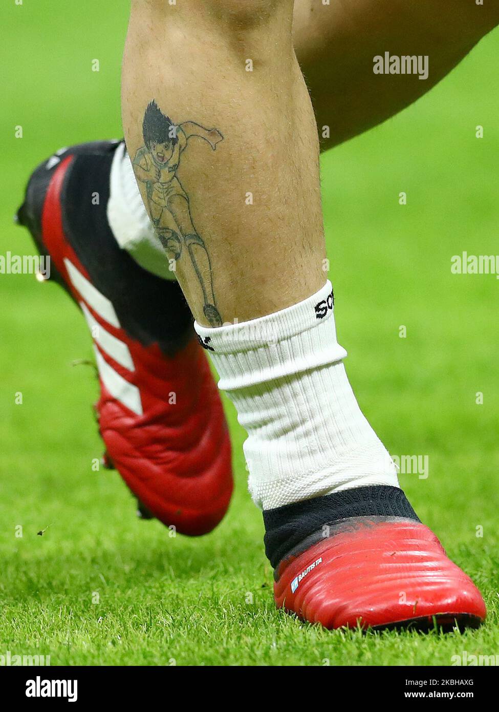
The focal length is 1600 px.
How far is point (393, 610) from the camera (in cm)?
92.9
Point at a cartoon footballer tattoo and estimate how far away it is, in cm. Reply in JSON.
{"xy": [173, 195], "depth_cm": 99.4}
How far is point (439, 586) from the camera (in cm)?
94.3
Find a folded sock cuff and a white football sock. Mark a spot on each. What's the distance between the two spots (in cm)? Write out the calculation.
Folded sock cuff: at (275, 343), depth ~ 99.1 cm
White football sock: at (297, 405), depth ~ 100.4 cm
Gap across the image ~ 4.1 cm
Depth gap = 100.4 - 99.1 = 1.3 cm
Straight-line distance = sqrt(gap across the image**2 + depth gap**2) = sqrt(4.1**2 + 1.3**2) = 4.3 cm
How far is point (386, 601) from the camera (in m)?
0.93
